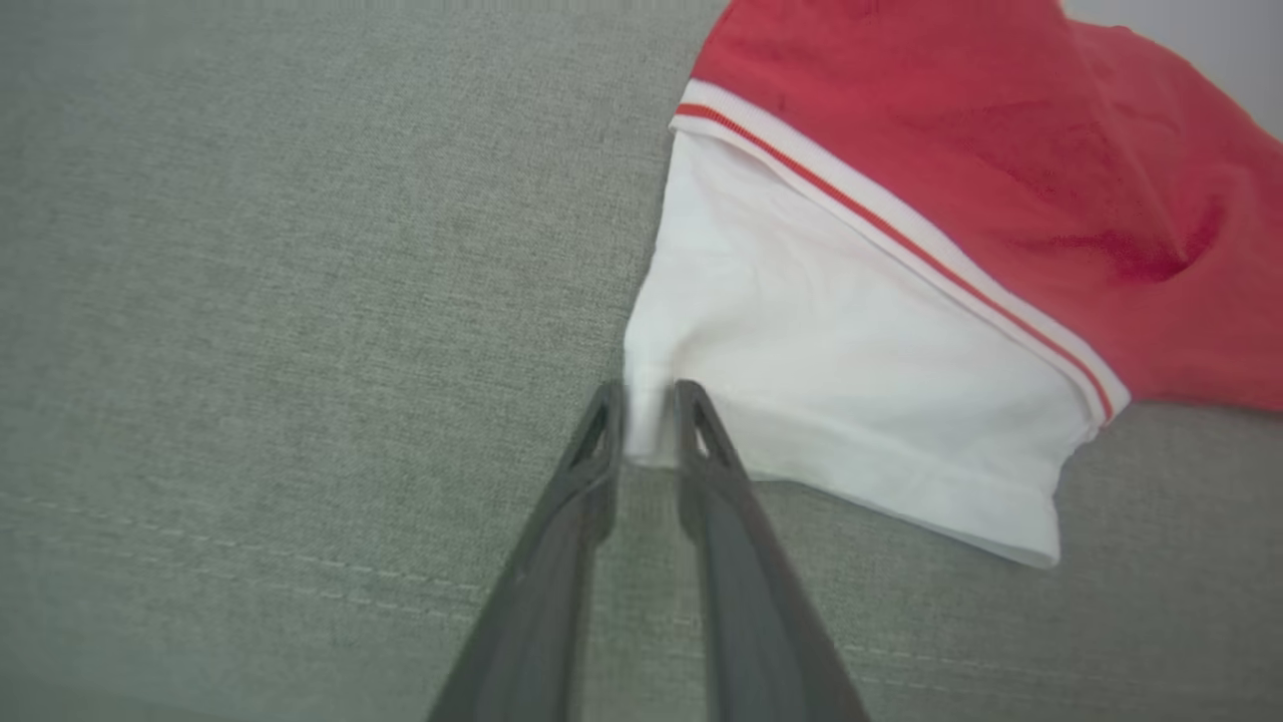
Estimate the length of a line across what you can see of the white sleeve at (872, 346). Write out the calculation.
Actual size ≈ 13.8 cm
Opposite edges: (641, 287), (1084, 402)
Apparent size = √((1084 - 641)² + (402 - 287)²) = 458 px
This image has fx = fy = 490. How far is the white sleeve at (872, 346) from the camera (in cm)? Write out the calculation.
Distance = focal length × actual size / apparent size = 490 × 13.8 / 458 = 14.8 cm
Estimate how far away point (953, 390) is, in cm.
13.6
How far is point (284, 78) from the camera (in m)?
0.166
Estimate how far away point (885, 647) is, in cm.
12.0
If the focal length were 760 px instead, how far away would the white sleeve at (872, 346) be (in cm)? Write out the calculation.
Distance = focal length × actual size / apparent size = 760 × 13.8 / 458 = 22.9 cm
